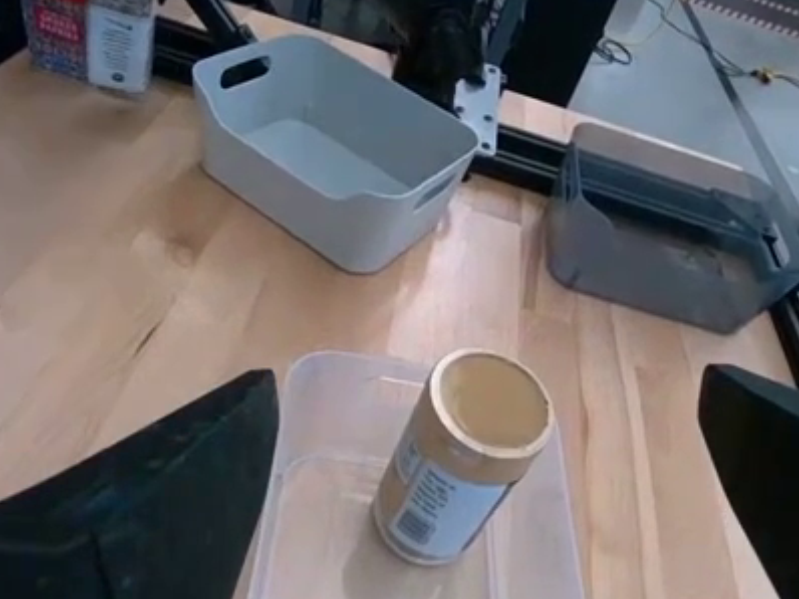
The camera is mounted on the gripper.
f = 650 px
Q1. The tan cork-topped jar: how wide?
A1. Probably around 54 millimeters.

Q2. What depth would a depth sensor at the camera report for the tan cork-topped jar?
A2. 273 millimeters.

